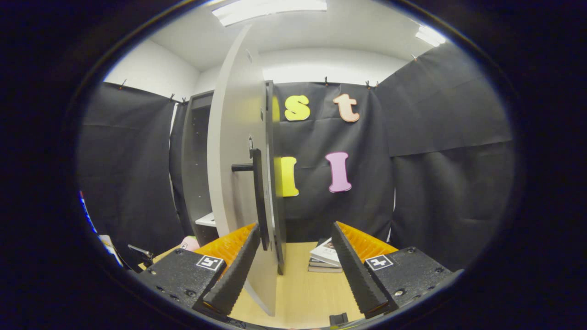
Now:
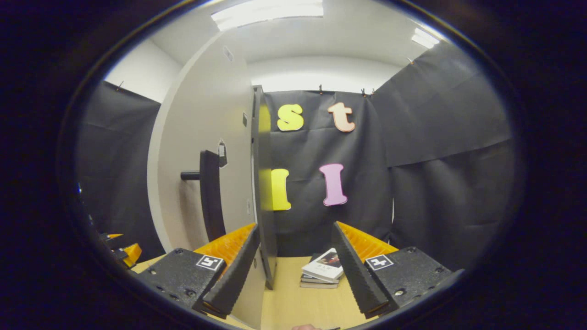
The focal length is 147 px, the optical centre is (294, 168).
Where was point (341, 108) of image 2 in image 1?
[346, 100]
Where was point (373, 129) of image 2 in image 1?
[377, 121]
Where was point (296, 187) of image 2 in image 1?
[303, 174]
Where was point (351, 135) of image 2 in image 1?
[355, 125]
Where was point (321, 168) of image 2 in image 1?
[327, 156]
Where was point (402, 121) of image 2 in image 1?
[405, 114]
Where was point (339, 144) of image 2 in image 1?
[344, 133]
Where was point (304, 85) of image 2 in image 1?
[309, 77]
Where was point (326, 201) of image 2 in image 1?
[332, 188]
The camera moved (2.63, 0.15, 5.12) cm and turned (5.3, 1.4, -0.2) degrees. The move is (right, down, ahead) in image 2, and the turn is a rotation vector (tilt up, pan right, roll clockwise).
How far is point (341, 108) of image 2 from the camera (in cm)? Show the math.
Match in image 1: (346, 100)
Lens distortion: too large to triangulate
Estimated depth: about 97.3 cm
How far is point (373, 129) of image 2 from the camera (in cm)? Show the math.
Match in image 1: (377, 121)
Lens distortion: too large to triangulate
Estimated depth: about 89.7 cm
